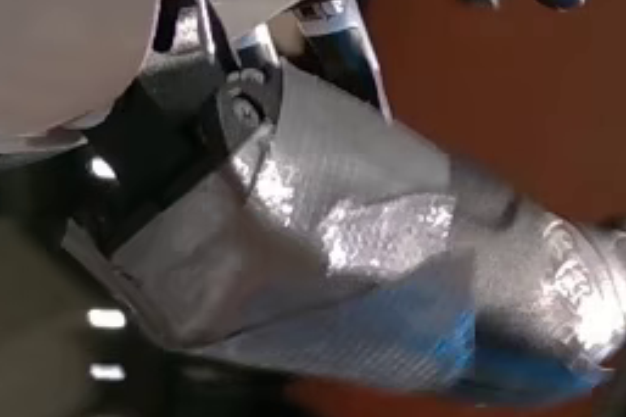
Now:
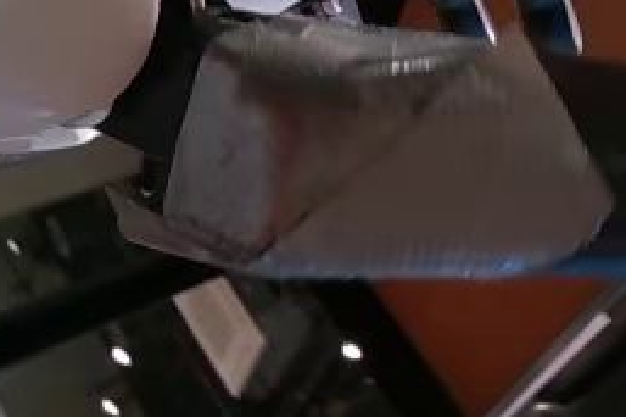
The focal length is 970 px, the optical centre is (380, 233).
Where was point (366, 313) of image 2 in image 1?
out of view
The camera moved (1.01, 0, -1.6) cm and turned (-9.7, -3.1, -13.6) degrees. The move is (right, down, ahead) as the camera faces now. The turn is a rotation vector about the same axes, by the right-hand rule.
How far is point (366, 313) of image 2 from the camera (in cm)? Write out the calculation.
In image 1: out of view, so can't triangulate
Depth by eye ~ 95.0 cm
